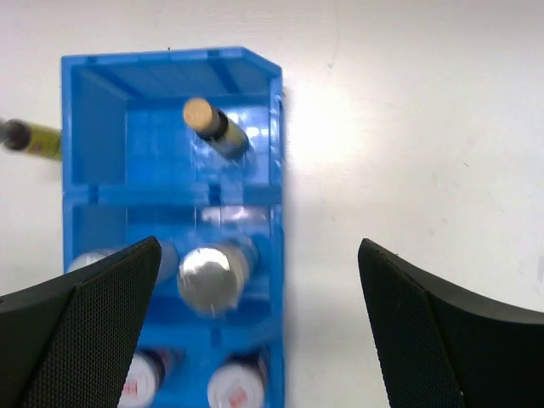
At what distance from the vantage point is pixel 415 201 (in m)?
0.433

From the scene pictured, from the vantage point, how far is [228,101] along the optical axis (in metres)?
0.452

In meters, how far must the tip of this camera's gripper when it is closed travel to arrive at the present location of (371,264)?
0.049

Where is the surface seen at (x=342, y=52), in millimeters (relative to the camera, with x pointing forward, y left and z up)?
(440, -93, 208)

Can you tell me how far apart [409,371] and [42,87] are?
58.1 centimetres

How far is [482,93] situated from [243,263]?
37.2 cm

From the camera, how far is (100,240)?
40.9 centimetres

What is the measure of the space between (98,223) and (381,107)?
1.271 ft

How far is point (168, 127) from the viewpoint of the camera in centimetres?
46.0

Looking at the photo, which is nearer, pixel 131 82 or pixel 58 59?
pixel 131 82

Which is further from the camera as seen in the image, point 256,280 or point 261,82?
point 256,280

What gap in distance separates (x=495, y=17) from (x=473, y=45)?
1.67 inches

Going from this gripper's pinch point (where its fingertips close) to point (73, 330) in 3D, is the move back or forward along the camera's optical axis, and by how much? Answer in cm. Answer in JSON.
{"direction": "back", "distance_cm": 6.4}

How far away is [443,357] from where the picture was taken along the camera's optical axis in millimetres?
76

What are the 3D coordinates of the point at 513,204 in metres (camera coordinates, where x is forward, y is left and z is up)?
(0.421, -0.309, 0.006)

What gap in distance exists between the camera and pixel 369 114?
0.437m

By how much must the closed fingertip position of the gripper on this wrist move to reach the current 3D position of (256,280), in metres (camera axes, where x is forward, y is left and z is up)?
(0.303, 0.015, -0.081)

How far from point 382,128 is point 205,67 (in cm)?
23.5

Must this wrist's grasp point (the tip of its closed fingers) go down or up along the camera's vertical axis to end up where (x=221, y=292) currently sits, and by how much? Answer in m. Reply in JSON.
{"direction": "down", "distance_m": 0.059}

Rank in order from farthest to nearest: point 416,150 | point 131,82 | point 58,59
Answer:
point 58,59, point 416,150, point 131,82

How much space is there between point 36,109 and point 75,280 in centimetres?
51.0

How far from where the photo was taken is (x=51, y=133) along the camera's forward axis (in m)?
0.406

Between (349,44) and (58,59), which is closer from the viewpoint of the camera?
(349,44)

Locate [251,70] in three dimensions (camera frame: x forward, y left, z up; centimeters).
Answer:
(37.3, 2.4, 15.5)

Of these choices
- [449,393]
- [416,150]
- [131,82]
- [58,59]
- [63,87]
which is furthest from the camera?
[58,59]

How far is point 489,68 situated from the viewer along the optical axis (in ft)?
1.385

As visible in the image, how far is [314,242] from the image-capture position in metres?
0.446
